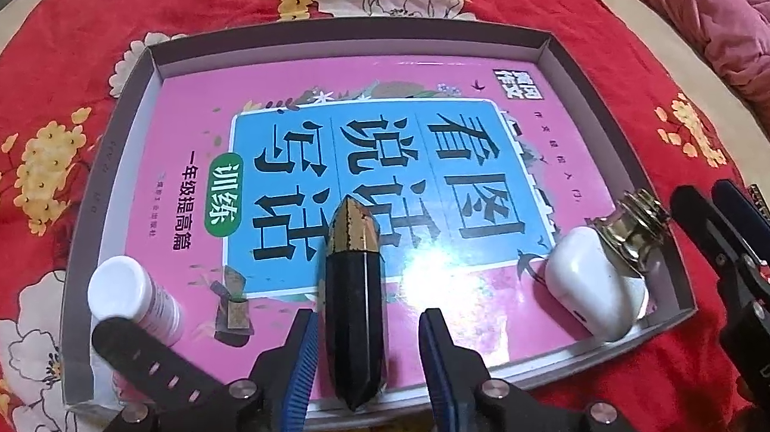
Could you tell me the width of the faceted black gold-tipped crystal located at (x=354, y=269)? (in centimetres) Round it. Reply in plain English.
The faceted black gold-tipped crystal located at (x=354, y=269) is roughly 2 cm across.
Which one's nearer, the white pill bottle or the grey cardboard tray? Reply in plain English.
From the camera's viewpoint, the closer of the white pill bottle and the grey cardboard tray is the white pill bottle.
